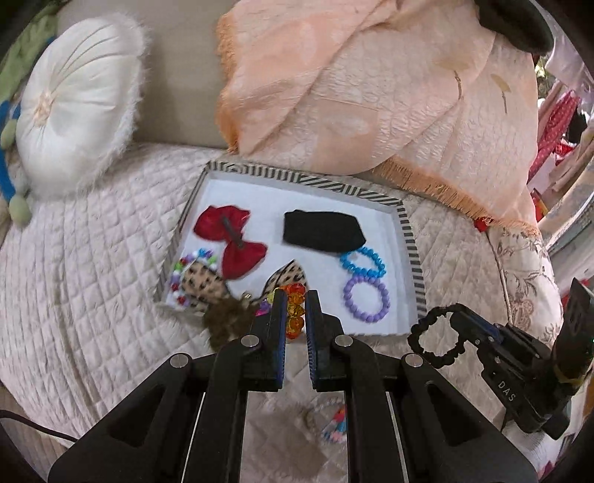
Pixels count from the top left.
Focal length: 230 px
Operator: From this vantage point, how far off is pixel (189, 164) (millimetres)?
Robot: 376 mm
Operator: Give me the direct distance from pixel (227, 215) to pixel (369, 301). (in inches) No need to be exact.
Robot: 9 in
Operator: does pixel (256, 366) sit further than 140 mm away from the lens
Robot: No
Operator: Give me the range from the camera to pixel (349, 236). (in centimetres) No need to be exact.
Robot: 30 cm
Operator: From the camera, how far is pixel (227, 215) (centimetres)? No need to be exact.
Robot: 29 cm
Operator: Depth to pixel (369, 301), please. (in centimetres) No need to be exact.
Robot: 29 cm
